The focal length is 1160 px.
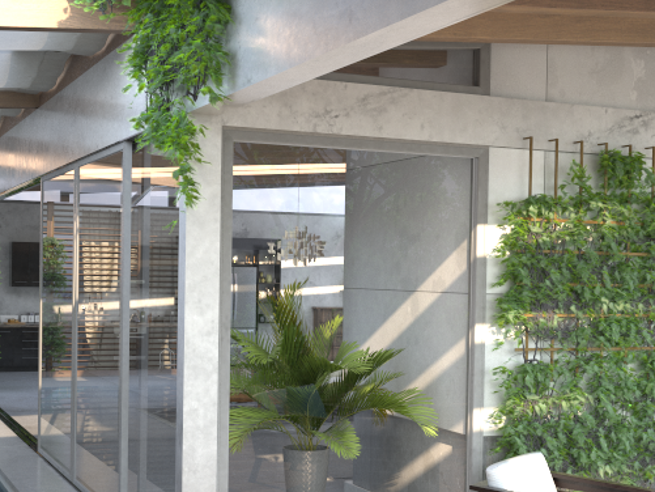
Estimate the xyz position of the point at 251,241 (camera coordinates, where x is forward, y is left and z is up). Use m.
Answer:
(6.99, 0.45, 0.03)

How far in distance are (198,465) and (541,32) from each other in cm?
335

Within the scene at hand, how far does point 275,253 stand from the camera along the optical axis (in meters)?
7.04

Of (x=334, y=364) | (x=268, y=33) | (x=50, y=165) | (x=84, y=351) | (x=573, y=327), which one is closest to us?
(x=268, y=33)

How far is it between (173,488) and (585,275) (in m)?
2.99

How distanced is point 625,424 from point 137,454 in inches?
133

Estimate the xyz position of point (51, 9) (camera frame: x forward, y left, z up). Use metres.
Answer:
(7.79, 1.81, 1.54)

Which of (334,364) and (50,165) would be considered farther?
(50,165)

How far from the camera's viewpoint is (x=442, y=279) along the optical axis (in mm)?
7483

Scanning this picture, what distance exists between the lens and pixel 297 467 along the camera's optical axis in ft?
23.2

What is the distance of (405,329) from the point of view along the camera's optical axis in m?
7.37

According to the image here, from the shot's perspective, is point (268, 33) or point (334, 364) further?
point (334, 364)

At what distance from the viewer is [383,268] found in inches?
288

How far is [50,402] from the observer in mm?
10990

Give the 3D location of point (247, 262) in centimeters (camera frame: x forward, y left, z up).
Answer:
(698, 48, -10)

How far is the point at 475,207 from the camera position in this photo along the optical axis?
7567mm

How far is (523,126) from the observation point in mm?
7667

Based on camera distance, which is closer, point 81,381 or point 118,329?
point 118,329

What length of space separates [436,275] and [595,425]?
4.91 ft

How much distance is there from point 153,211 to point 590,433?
3301mm

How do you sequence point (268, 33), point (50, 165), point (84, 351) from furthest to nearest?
point (50, 165) → point (84, 351) → point (268, 33)

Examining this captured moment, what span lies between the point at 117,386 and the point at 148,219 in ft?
4.25

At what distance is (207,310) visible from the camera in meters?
6.82
